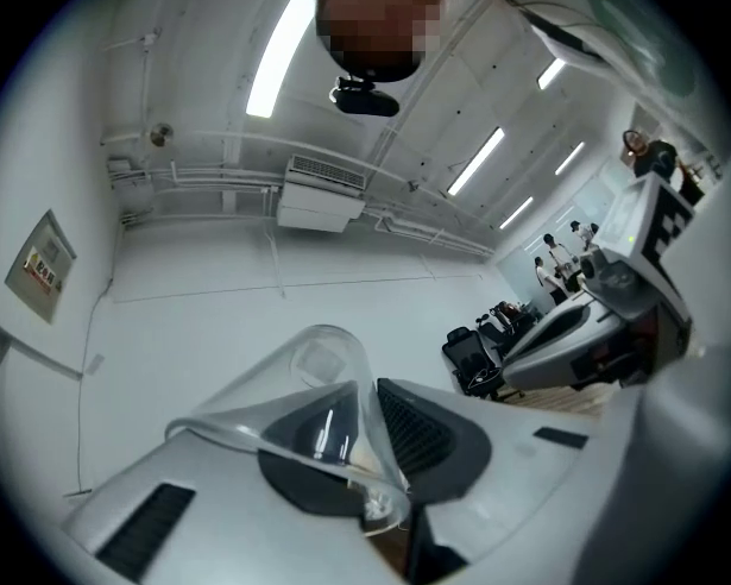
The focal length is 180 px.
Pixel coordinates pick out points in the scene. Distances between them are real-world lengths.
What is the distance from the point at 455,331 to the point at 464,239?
85.96 inches

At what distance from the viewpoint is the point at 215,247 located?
1.461m

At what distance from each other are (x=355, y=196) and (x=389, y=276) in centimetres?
110.9

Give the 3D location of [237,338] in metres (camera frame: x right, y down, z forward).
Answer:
(-1.009, 0.360, 1.208)

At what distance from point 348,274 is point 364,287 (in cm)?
24.2

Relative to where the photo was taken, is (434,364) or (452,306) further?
(452,306)

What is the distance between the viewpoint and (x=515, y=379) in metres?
0.116

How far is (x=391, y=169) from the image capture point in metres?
2.257

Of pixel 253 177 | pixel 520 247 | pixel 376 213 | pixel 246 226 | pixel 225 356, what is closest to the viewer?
pixel 225 356

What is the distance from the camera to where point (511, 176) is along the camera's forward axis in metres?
2.945

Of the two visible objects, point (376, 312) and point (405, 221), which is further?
point (405, 221)

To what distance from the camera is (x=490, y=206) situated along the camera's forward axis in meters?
3.690

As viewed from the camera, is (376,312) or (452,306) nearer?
(376,312)

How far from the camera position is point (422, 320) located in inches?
89.64

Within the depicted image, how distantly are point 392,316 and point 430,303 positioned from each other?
0.805 metres

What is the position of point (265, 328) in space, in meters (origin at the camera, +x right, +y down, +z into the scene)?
(-0.830, 0.302, 1.359)

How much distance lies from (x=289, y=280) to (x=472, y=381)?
7.600ft

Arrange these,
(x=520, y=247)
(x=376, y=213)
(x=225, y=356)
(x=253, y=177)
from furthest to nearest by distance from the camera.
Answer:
1. (x=520, y=247)
2. (x=376, y=213)
3. (x=253, y=177)
4. (x=225, y=356)

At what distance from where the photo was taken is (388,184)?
8.616 feet

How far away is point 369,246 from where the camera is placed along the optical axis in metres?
2.584

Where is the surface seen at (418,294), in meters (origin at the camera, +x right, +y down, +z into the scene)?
(0.775, 0.026, 2.534)

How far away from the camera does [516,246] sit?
13.195ft

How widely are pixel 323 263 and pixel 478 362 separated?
2.219 m
